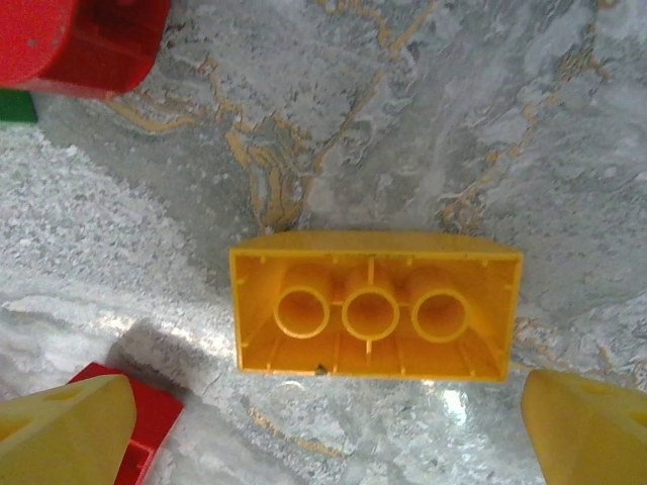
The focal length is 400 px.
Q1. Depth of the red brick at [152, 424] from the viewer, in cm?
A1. Looks like 11.2 centimetres.

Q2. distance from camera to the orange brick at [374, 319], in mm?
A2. It's roughly 97 millimetres from the lens.

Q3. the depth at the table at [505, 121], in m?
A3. Roughly 0.098 metres from the viewpoint.

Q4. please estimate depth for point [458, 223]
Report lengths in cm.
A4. Roughly 10.6 centimetres.

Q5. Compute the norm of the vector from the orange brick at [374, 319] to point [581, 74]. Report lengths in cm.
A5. I'd say 7.8 centimetres.

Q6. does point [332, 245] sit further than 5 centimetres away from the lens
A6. yes

